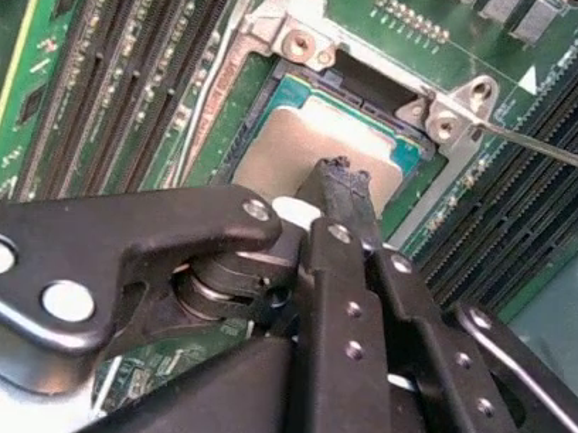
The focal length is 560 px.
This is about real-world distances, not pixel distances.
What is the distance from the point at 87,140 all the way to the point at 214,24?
5.0cm

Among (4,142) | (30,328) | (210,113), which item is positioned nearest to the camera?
(30,328)

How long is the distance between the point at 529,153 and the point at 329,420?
12.2 cm

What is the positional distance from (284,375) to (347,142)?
8.9 centimetres

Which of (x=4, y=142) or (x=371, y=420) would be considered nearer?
(x=371, y=420)

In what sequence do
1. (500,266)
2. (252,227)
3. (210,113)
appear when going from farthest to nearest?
(500,266), (210,113), (252,227)

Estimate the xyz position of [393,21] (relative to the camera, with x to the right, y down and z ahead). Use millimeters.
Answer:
(27, -51, 147)

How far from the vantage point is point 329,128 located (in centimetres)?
15.4

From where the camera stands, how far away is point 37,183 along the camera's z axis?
0.543 feet

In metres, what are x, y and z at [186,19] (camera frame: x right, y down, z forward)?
(-0.026, -0.051, 0.144)

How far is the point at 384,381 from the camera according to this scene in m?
0.08

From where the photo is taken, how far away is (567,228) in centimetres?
17.5

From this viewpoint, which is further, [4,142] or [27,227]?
[4,142]

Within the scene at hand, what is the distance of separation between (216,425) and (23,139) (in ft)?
0.38

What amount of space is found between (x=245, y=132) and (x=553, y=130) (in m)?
0.09

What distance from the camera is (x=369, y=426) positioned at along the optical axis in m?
0.07

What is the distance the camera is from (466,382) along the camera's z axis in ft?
0.29

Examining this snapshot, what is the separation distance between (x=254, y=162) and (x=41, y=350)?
0.10 m

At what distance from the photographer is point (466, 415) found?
3.17 inches

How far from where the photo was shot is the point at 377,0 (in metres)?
0.14

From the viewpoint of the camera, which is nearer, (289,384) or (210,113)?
(289,384)

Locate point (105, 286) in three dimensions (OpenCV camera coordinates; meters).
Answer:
(-0.025, 0.009, 0.075)

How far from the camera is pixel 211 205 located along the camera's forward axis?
10.8 centimetres
